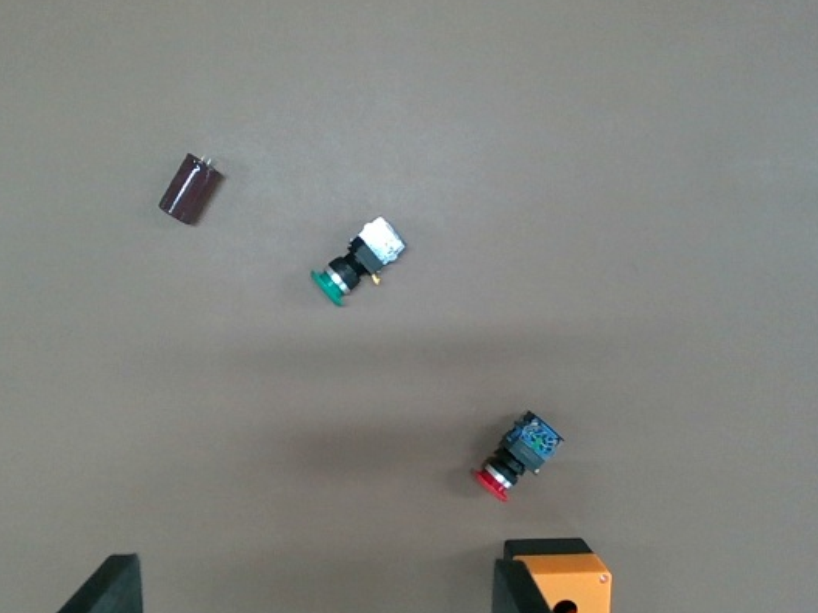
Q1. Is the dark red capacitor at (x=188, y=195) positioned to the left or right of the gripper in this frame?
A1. left

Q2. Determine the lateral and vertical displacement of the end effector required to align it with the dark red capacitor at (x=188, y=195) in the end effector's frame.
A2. 12.7 cm to the left; 15.0 cm up

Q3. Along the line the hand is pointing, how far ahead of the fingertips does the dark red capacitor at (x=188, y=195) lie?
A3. approx. 34.4 cm

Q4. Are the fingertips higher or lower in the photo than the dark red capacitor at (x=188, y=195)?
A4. lower

